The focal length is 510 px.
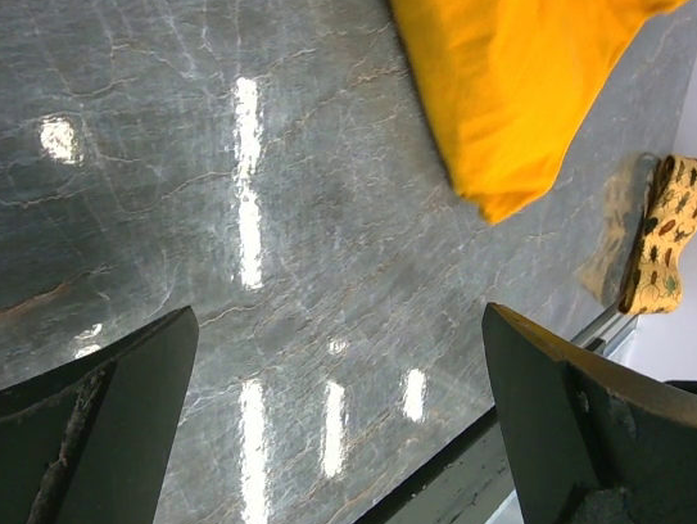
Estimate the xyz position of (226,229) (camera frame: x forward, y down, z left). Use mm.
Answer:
(173, -11, 42)

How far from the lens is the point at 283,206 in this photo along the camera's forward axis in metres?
0.189

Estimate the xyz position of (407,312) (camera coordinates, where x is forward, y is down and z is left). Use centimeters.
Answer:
(27.6, 2.8, -3.2)

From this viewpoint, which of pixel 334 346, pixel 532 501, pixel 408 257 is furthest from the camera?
pixel 408 257

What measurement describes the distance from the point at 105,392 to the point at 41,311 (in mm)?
58

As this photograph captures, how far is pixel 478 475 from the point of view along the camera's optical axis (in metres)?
0.423

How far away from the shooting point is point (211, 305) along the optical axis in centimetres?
17.7

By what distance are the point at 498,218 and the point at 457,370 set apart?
0.109 meters

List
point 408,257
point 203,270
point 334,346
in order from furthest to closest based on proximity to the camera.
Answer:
1. point 408,257
2. point 334,346
3. point 203,270

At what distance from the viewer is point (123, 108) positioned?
0.137 m

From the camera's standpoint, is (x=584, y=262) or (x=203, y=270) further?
(x=584, y=262)

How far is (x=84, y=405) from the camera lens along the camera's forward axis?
0.085m

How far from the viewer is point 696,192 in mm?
600

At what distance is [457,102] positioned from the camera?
0.738 ft

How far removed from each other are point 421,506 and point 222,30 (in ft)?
1.094

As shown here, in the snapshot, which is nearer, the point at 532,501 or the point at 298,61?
the point at 532,501

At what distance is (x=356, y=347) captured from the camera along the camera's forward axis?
249 millimetres

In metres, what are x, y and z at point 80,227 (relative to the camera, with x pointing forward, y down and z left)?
(0.137, -0.009, 0.074)

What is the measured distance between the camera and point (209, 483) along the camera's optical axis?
0.656 feet

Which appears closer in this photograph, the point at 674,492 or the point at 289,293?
the point at 674,492

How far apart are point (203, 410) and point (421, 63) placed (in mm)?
168

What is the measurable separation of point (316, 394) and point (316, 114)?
126 millimetres

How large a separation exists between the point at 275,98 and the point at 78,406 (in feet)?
0.403
